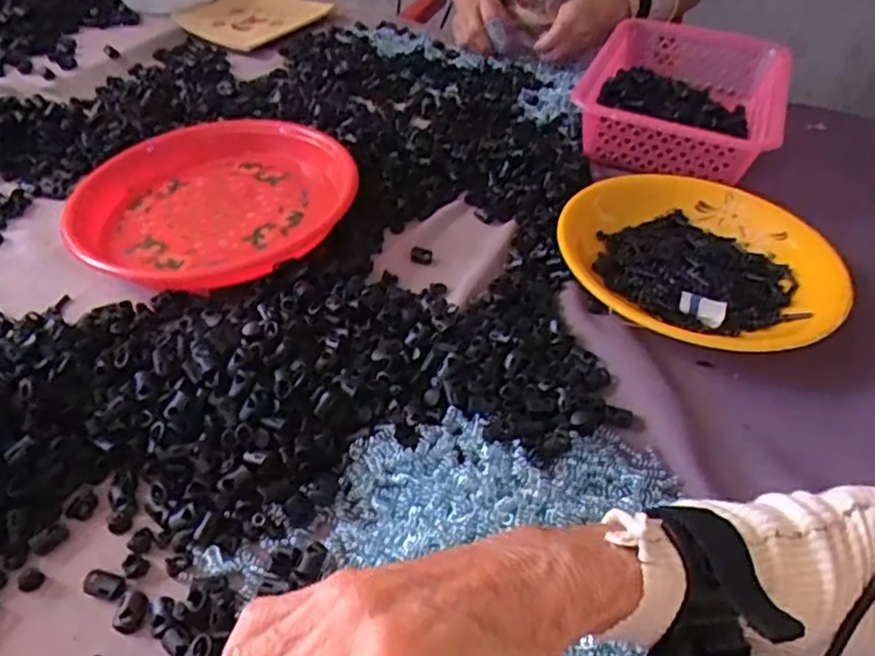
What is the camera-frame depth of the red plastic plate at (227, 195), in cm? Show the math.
Edges: (64, 242), (358, 169)
Physical size across the view ≈ 28.3 cm
Apparent size = √((358 − 64)² + (242 − 169)²) = 303 px
Focal length ≈ 660 px
Depth = focal length × physical size ÷ apparent size = 660 × 28.3 ÷ 303 = 61.6 cm
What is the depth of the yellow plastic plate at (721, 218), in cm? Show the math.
Edges: (557, 223), (854, 299)
Physical size across the view ≈ 27.5 cm
Apparent size = √((854 − 557)² + (299 − 223)²) = 307 px
Depth = focal length × physical size ÷ apparent size = 660 × 27.5 ÷ 307 = 59.1 cm
